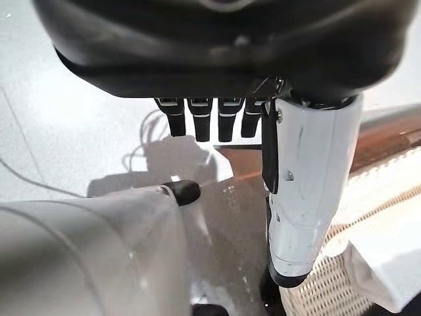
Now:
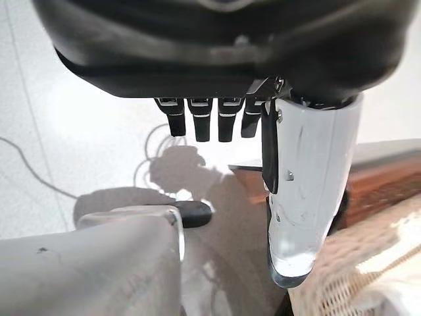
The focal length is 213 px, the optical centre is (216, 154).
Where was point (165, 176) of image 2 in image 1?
[152, 159]
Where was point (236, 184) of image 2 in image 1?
[223, 163]
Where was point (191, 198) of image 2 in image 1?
[180, 179]
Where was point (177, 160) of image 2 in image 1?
[162, 143]
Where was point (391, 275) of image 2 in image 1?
[351, 232]
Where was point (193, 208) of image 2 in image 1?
[182, 187]
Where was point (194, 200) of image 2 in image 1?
[183, 179]
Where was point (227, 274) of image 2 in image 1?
[219, 247]
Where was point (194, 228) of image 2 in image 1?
[184, 207]
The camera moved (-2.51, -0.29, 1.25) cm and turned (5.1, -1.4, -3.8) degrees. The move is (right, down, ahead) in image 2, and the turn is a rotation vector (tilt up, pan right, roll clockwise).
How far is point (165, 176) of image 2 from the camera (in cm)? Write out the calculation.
Same point in image 1: (152, 159)
Lens distortion: small
With the camera's turn undone = (152, 159) rotated by (-5.1, 1.4, 3.8) degrees = (157, 174)
Shift in x = 157 - 165 = -8 px, too small to triangulate
Estimated depth ~ 52.4 cm
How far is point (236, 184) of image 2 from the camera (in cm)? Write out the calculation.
Same point in image 1: (223, 163)
Lens distortion: small
With the camera's turn undone = (223, 163) rotated by (-5.1, 1.4, 3.8) degrees = (227, 183)
Shift in x = 227 - 236 = -9 px, too small to triangulate
Estimated depth ~ 54.8 cm
